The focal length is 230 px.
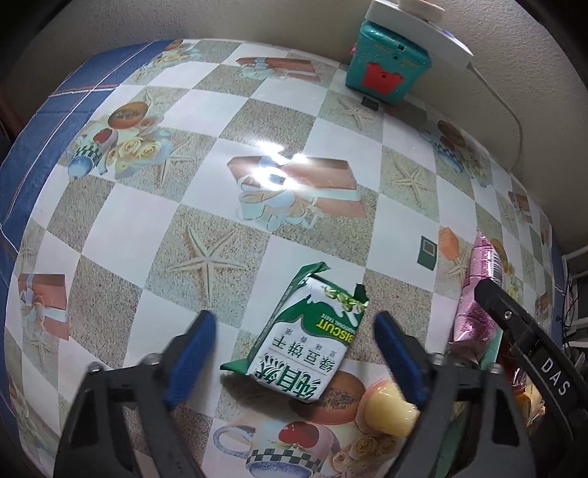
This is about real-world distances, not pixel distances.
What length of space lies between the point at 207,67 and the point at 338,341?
0.29 m

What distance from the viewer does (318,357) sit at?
0.338ft

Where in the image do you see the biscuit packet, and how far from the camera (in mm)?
(307, 340), 104 mm

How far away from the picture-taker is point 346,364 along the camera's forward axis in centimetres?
12.8

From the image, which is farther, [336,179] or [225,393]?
[336,179]

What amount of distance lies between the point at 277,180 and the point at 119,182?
0.410 feet

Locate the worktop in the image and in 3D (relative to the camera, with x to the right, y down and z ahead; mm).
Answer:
[206,191], at (-58, -41, 141)

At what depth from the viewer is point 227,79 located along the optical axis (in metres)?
0.18

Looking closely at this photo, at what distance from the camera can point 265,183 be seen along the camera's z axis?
0.15 metres

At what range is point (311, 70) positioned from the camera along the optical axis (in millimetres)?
203

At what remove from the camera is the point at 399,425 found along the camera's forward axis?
9.1cm

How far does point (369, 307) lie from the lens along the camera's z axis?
0.14 meters

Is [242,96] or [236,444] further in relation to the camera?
[242,96]

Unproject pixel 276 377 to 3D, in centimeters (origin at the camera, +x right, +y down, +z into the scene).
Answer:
(-0.8, 6.0, 9.7)

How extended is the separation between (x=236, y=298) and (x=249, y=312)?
0.45 inches

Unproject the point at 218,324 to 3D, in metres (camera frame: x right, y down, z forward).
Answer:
(-0.043, 0.041, 0.122)

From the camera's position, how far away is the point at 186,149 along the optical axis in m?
0.15

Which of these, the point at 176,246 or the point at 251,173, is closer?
the point at 176,246

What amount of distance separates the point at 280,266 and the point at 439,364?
102 millimetres

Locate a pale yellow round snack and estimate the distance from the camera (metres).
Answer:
(391, 412), 0.099 metres
